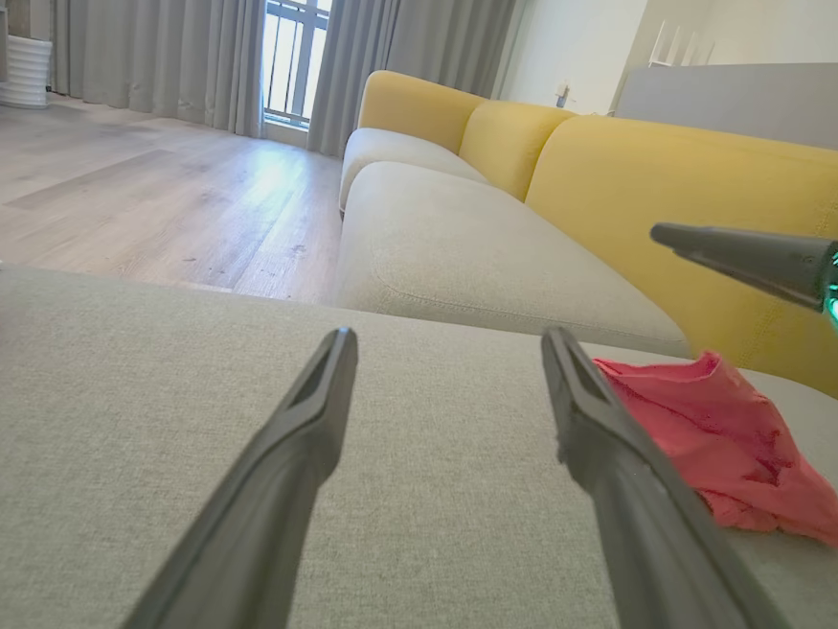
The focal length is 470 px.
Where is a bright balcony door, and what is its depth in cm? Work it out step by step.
Pixel: (293, 35)
Opposite edges: (264, 26), (326, 35)
Span in the image = sqrt((326 - 264)**2 + (35 - 26)**2) = 63 px
Physical span ~ 44.0 cm
Distance = focal length * physical span / span in the image = 470 * 44.0 / 63 = 328.3 cm
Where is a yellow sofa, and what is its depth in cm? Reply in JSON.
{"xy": [694, 177], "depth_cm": 91.4}
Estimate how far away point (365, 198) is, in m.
1.124
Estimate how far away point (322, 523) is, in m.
0.221
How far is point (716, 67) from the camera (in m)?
1.346
